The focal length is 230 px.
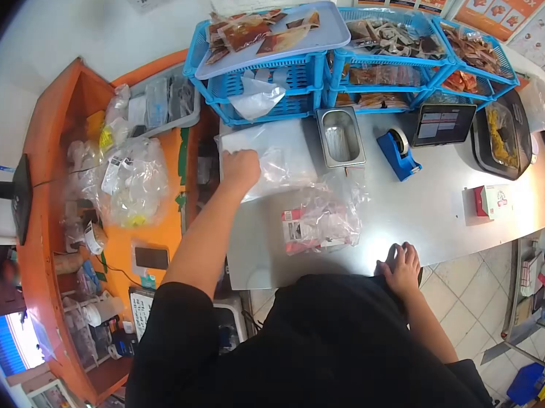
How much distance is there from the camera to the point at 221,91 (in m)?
0.569

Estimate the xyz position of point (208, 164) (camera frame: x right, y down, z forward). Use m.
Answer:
(-0.407, -0.245, 1.369)

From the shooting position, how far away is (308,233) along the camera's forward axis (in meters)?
0.580

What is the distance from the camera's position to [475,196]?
571 millimetres

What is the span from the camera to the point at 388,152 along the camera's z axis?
62.3 cm

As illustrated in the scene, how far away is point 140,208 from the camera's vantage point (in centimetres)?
64.5

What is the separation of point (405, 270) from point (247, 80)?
2.236ft

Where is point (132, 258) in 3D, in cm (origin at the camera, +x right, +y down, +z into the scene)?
(-56.1, 20.7, 75.4)

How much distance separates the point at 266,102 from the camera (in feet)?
1.750

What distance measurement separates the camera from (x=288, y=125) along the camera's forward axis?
67.8 centimetres

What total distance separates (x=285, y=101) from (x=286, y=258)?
50.9cm

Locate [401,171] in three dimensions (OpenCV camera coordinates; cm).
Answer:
(38.6, -10.2, 59.6)

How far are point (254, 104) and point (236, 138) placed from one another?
0.569 ft

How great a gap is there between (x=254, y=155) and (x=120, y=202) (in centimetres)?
46.2

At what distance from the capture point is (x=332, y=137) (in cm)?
67.1

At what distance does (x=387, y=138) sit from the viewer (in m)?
0.602
